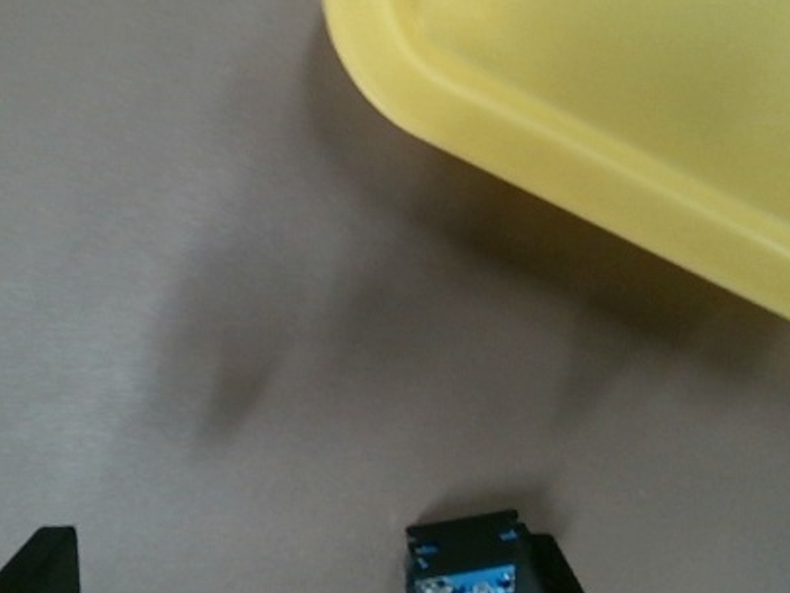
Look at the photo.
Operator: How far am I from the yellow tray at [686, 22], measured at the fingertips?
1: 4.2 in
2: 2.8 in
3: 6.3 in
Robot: 3: 6.3 in
